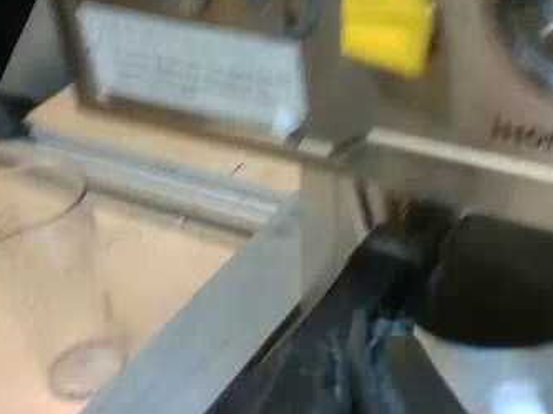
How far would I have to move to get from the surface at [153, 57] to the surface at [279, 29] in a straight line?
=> Roughly 41 millimetres.
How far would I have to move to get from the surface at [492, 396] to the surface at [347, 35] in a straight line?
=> Roughly 147 millimetres.
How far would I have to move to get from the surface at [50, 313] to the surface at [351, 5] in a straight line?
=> Roughly 334 millimetres.
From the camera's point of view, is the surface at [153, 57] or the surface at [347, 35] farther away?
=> The surface at [153, 57].
